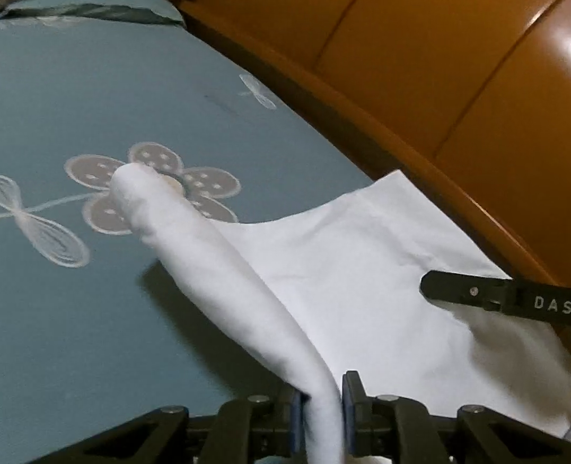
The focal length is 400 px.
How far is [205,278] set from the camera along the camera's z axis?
147mm

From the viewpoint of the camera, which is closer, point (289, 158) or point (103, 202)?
point (103, 202)

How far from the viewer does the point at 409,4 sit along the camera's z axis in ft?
1.64

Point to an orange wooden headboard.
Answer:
[515, 78]

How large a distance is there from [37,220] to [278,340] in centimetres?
21.4

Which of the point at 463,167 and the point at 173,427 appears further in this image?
the point at 463,167

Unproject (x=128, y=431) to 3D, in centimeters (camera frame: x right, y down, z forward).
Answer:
(-4.0, 4.7, 8.0)

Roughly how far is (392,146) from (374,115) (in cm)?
6.8

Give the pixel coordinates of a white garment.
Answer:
(361, 269)

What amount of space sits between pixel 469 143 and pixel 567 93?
0.501 ft

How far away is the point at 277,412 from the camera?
99 mm

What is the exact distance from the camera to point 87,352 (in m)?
0.19

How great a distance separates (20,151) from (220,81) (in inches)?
14.79

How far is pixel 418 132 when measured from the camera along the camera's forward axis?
50.2 centimetres

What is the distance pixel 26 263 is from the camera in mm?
211

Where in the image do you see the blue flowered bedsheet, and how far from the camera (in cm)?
(38, 301), 19.6 cm

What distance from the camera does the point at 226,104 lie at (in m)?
0.53

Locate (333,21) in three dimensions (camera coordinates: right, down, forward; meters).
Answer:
(0.072, -0.357, 0.584)

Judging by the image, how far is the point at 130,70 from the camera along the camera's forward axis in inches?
20.12

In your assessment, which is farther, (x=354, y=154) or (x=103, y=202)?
(x=354, y=154)
